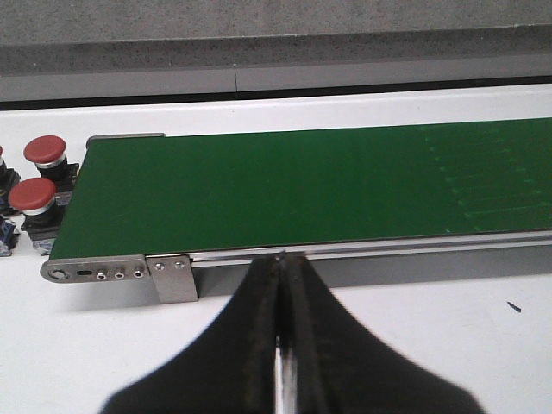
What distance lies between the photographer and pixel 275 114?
1.915 feet

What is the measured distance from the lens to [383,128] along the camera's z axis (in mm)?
453

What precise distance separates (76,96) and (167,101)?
123 millimetres

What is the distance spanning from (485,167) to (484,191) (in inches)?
1.33

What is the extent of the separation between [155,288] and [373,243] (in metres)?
0.203

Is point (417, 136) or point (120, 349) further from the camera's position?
point (417, 136)

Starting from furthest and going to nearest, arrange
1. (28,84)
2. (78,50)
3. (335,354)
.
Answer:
(28,84) > (78,50) > (335,354)

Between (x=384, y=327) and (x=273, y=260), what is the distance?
0.957 ft

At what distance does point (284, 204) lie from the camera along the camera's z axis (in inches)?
14.80

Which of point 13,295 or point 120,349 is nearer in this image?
point 120,349

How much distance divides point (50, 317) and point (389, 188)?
323mm

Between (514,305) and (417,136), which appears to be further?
(417,136)

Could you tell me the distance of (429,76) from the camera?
0.614m

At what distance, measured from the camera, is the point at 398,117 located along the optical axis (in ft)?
1.888

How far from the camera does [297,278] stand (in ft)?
0.332

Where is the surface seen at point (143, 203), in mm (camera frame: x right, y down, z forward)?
(-118, 14, 376)

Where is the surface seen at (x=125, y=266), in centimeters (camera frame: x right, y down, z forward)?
(-11.9, 6.2, 33.5)

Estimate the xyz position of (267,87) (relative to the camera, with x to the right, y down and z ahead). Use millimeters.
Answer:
(-13, -144, 607)

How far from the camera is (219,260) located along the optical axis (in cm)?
34.7

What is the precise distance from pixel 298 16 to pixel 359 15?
8.2 centimetres

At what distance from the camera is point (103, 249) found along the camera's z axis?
339 mm

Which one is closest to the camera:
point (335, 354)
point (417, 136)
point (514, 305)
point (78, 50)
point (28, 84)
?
point (335, 354)

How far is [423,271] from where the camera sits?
0.411 metres
